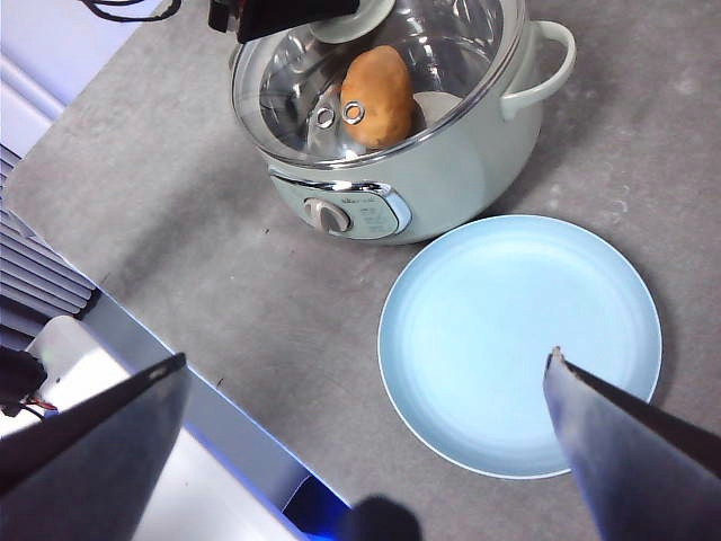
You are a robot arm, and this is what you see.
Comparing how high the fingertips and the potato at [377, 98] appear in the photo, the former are lower.
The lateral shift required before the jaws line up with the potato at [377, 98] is 0.008 metres to the right.
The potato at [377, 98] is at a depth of 0.416 metres.
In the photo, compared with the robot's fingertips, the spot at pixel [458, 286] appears higher.
